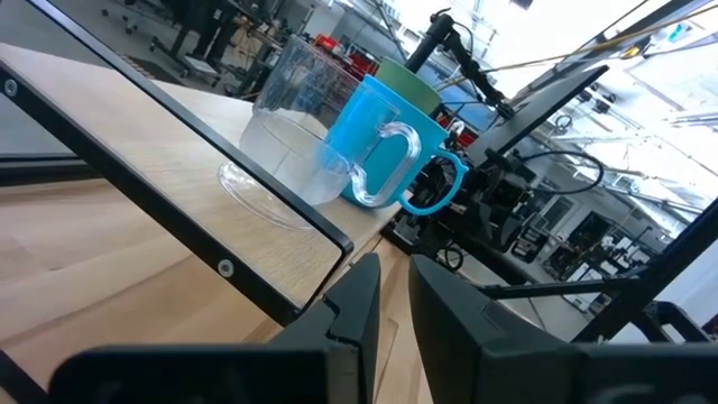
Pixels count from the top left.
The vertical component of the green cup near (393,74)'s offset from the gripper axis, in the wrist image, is 5.5 cm up.
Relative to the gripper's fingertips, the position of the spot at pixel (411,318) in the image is lower.
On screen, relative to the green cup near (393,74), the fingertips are lower.
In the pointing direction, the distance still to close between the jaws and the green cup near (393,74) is 32.0 cm.
